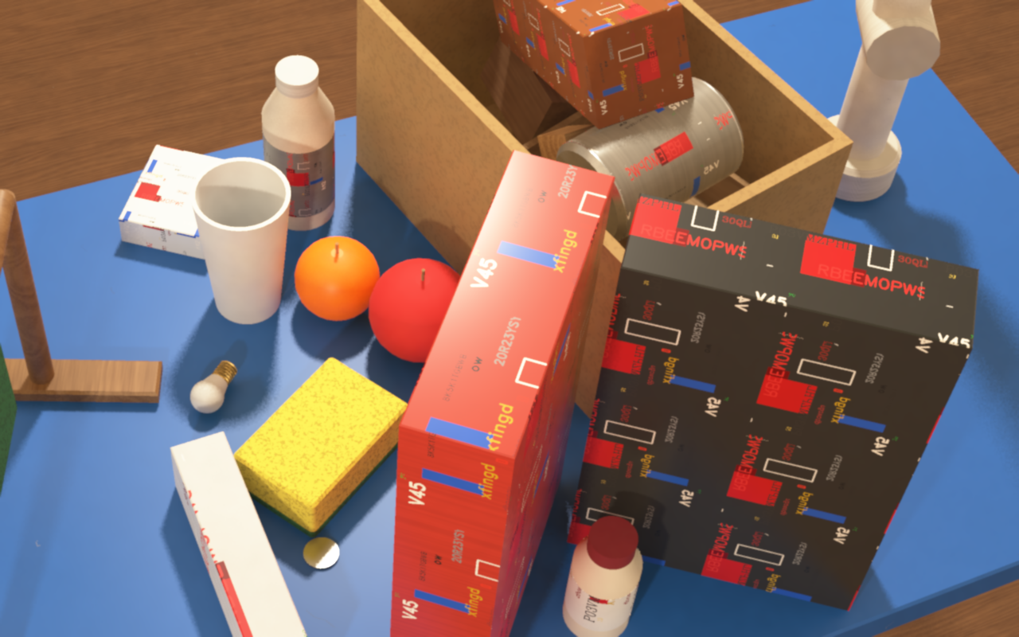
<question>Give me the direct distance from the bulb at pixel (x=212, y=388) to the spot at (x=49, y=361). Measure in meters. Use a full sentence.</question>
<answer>The actual distance between the bulb at pixel (x=212, y=388) and the spot at (x=49, y=361) is close to 0.11 meters.</answer>
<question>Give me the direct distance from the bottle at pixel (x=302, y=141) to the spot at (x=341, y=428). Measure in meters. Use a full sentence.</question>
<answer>The actual distance between the bottle at pixel (x=302, y=141) and the spot at (x=341, y=428) is close to 0.22 meters.</answer>
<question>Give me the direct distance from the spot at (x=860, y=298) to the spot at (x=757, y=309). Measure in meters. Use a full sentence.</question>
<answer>The actual distance between the spot at (x=860, y=298) and the spot at (x=757, y=309) is close to 0.06 meters.</answer>
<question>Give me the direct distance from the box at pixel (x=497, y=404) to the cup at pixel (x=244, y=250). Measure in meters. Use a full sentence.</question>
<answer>The actual distance between the box at pixel (x=497, y=404) and the cup at pixel (x=244, y=250) is close to 0.38 meters.</answer>
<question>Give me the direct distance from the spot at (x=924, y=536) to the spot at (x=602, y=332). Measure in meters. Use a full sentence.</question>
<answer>The actual distance between the spot at (x=924, y=536) and the spot at (x=602, y=332) is close to 0.26 meters.</answer>
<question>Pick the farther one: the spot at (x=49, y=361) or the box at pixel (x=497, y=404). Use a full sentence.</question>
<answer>Given the spot at (x=49, y=361) and the box at pixel (x=497, y=404), the farther one from the lens is the spot at (x=49, y=361).</answer>
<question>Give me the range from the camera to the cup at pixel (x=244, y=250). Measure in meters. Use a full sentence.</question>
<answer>Along the camera's viewing axis, the cup at pixel (x=244, y=250) is 1.15 meters out.</answer>
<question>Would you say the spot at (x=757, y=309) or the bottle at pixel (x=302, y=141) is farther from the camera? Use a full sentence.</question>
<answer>Of the spot at (x=757, y=309) and the bottle at pixel (x=302, y=141), the camera is farther from the bottle at pixel (x=302, y=141).</answer>
